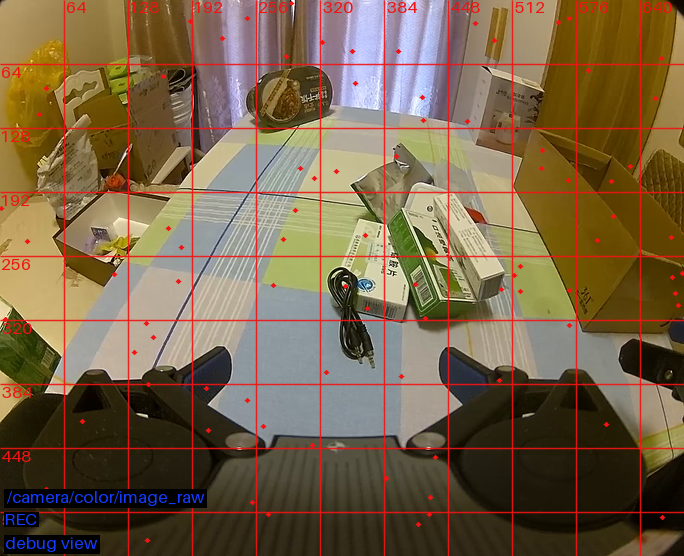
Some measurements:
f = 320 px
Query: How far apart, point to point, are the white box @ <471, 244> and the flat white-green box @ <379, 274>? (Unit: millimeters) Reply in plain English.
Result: That's roughly 97 millimetres.
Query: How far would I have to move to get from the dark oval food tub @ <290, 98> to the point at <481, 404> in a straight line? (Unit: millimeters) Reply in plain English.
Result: Around 676 millimetres.
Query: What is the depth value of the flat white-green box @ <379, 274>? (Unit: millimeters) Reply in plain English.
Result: The camera is 316 millimetres from the flat white-green box @ <379, 274>.
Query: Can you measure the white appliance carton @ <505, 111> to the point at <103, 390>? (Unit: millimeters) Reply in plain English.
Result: Roughly 776 millimetres.
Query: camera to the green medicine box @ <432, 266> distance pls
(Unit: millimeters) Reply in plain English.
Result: Looks like 290 millimetres.
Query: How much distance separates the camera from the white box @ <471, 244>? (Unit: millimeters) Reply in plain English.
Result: Somewhere near 293 millimetres.
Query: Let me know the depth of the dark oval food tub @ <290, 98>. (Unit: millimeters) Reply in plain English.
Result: Depth: 599 millimetres.
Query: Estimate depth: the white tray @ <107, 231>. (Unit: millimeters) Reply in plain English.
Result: Approximately 730 millimetres.
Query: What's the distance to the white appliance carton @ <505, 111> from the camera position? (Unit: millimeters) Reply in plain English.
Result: Estimated at 573 millimetres.
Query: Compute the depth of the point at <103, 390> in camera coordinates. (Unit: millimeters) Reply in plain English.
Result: It's roughly 67 millimetres from the lens.
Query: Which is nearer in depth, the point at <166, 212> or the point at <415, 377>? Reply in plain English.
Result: The point at <415, 377>, it seems.
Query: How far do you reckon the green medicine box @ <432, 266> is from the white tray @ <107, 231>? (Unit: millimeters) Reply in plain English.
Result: Best guess: 865 millimetres.
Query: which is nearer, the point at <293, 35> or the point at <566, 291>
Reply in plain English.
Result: The point at <566, 291>, it seems.
